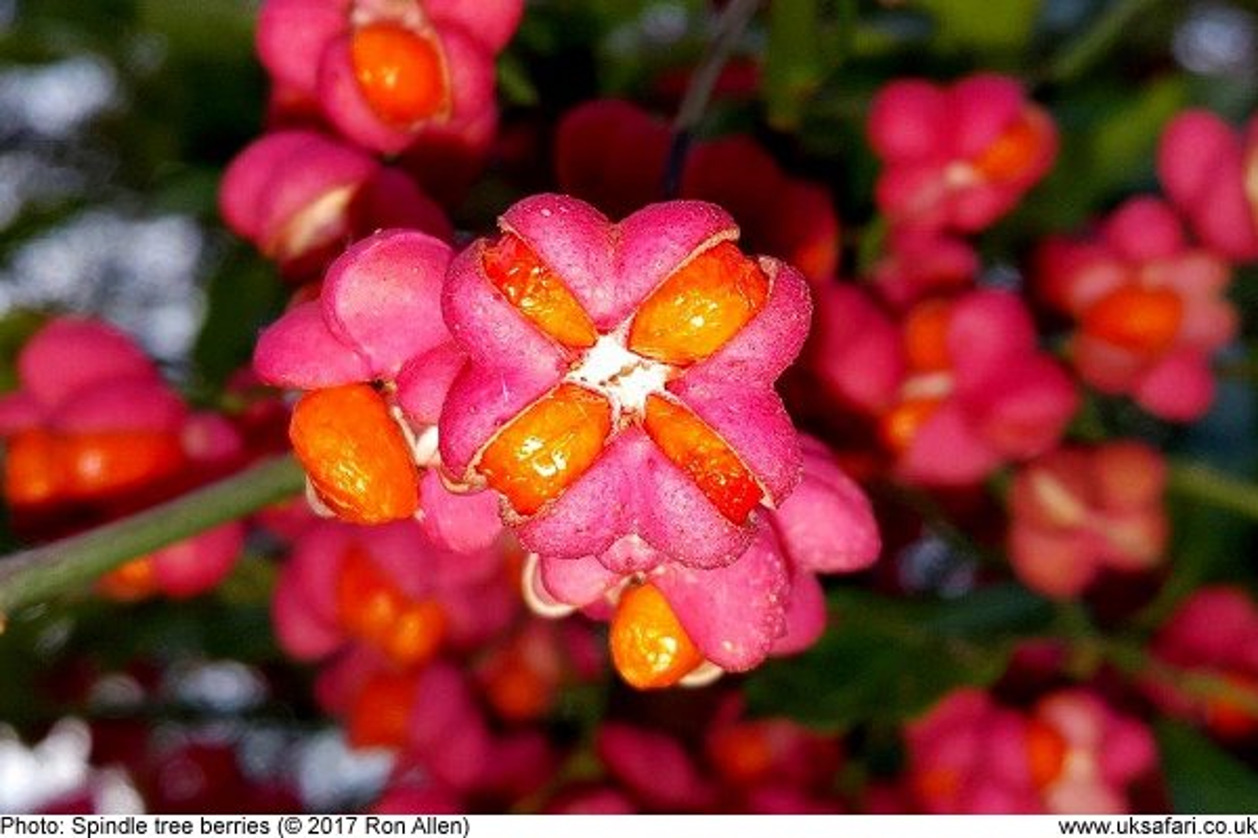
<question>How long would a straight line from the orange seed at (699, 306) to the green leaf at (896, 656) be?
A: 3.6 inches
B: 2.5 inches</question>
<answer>B</answer>
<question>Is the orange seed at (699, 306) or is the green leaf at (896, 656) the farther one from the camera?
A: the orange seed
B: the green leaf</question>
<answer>B</answer>
